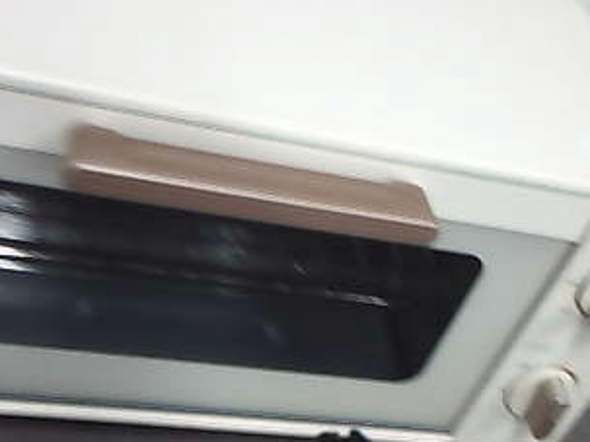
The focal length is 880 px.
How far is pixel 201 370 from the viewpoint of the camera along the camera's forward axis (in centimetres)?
41.1

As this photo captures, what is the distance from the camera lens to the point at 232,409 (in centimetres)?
43.0

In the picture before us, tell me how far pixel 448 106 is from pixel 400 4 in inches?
3.66

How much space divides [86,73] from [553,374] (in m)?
0.262

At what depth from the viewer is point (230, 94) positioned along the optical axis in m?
0.326

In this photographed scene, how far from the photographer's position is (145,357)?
402 mm

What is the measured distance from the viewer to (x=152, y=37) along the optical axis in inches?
13.47

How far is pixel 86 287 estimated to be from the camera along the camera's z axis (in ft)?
1.225

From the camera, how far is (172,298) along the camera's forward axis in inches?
15.10

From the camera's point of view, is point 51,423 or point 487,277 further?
point 51,423

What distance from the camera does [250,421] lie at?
1.419 feet

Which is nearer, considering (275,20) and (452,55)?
(275,20)

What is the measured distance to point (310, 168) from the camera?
0.329 m

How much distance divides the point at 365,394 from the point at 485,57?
0.569 feet

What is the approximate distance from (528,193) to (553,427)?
0.144 meters

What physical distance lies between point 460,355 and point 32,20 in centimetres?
24.0

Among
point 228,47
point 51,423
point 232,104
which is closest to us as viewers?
point 232,104

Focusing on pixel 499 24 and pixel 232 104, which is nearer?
pixel 232 104

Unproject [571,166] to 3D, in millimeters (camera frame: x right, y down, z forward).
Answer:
(113, -22, 358)

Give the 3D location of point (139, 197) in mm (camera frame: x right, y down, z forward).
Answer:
(-53, -8, 303)

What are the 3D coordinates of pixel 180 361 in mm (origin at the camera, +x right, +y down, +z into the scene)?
(-53, 65, 406)

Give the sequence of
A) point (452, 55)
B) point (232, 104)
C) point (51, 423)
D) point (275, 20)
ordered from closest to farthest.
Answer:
point (232, 104) < point (275, 20) < point (452, 55) < point (51, 423)

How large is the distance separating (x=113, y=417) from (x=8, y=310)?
0.077 meters
